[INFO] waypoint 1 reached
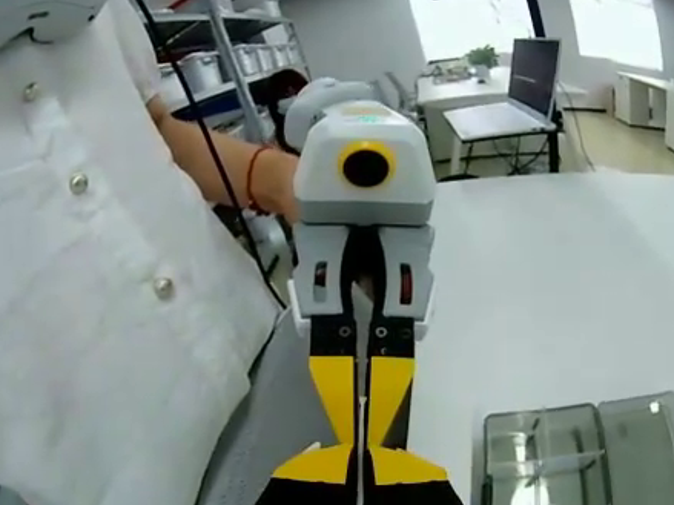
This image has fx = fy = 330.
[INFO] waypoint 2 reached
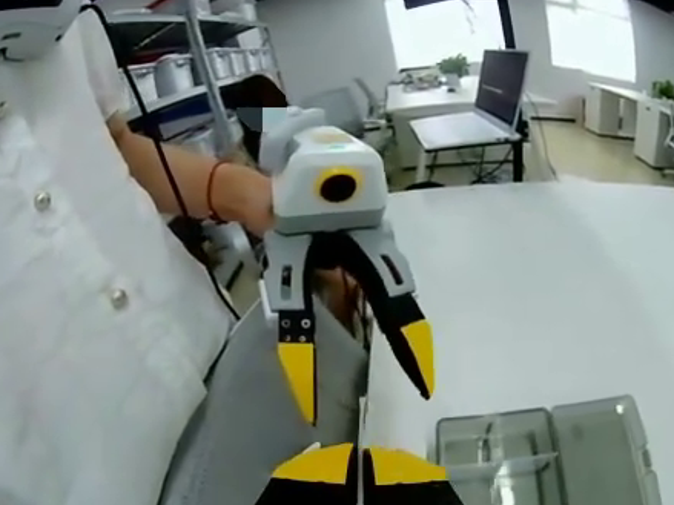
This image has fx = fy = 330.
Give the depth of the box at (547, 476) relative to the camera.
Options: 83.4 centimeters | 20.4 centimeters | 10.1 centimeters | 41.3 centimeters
20.4 centimeters

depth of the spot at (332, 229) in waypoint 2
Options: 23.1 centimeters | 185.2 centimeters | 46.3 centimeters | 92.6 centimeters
23.1 centimeters

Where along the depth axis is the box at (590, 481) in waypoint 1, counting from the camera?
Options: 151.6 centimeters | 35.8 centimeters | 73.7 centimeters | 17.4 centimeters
17.4 centimeters

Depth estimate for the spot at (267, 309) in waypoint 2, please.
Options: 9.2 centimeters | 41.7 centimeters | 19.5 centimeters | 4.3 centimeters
19.5 centimeters

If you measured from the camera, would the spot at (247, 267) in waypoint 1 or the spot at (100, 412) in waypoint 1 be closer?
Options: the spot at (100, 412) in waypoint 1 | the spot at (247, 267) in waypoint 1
the spot at (100, 412) in waypoint 1

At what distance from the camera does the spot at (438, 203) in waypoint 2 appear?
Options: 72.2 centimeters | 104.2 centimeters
72.2 centimeters

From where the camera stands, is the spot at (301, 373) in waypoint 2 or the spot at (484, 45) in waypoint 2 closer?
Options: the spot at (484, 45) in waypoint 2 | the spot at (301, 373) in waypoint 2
the spot at (301, 373) in waypoint 2

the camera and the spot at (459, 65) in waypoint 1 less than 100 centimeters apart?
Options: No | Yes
No

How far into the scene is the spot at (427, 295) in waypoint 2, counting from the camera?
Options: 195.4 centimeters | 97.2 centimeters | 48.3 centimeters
48.3 centimeters

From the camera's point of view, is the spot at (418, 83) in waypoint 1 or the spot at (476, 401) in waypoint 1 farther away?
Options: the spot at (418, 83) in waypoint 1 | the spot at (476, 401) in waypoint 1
the spot at (418, 83) in waypoint 1

